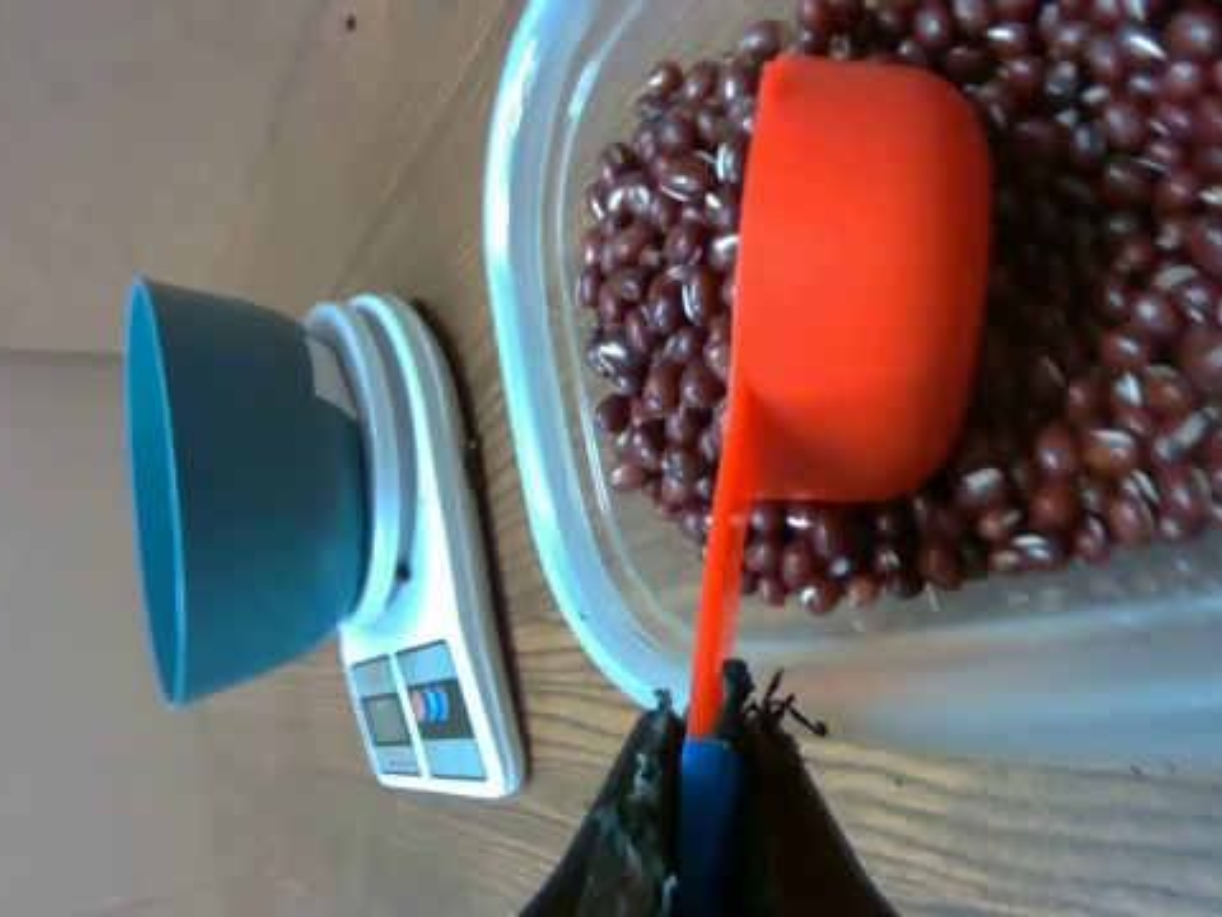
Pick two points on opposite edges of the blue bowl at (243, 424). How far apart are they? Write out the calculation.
Physical size ≈ 13.8 cm
Opposite edges: (235, 302), (262, 670)
Apparent size = sqrt((262 - 235)^2 + (670 - 302)^2) = 369 px
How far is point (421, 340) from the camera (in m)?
0.338
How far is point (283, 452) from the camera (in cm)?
28.8
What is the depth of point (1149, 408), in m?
0.106
